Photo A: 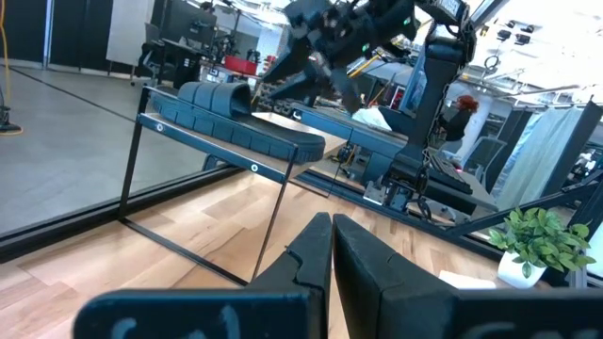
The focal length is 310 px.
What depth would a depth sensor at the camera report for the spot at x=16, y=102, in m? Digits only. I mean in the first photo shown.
2.35
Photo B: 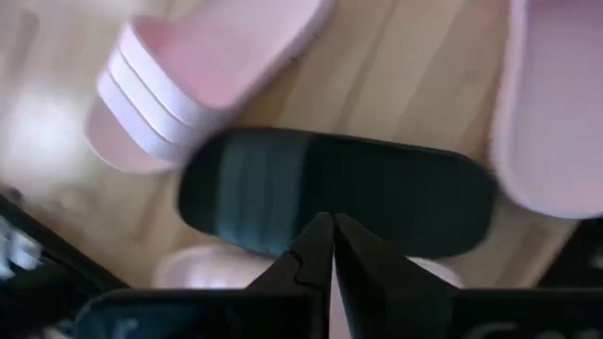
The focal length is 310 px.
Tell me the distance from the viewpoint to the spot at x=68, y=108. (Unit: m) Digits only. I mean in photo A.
2.53
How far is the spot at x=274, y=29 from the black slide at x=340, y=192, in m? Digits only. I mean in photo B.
0.14
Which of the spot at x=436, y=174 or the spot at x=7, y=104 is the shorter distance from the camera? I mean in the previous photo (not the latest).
spot at x=436, y=174
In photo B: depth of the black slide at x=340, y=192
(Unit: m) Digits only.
0.22
